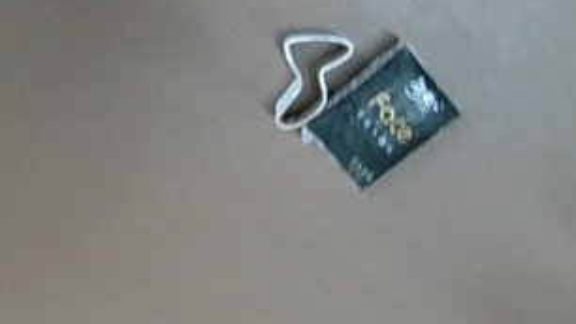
What gripper opening do I need for the black printed packet?
[A] 7.1 centimetres
[B] 0.8 centimetres
[C] 3.4 centimetres
[D] 1.7 centimetres
A
What's the z-distance of the black printed packet from the camera?
[A] 41.0 centimetres
[B] 21.3 centimetres
[C] 11.1 centimetres
[D] 78.7 centimetres
A
